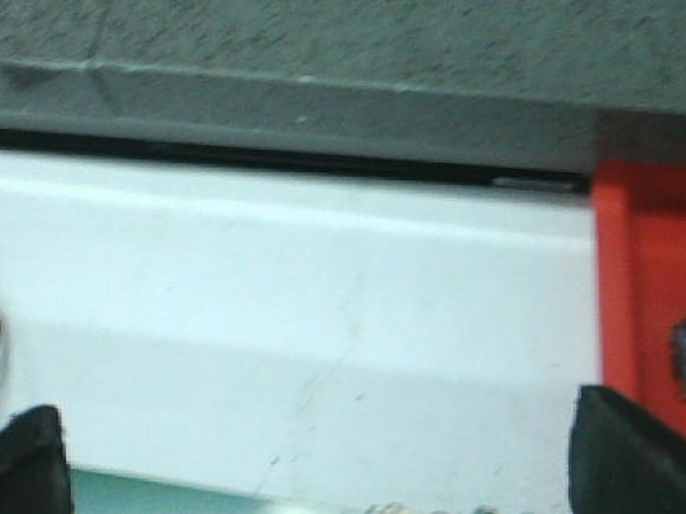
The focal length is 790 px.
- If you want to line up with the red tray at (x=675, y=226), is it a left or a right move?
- right
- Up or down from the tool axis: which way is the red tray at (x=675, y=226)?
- down
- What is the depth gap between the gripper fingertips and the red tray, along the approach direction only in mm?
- roughly 260 mm
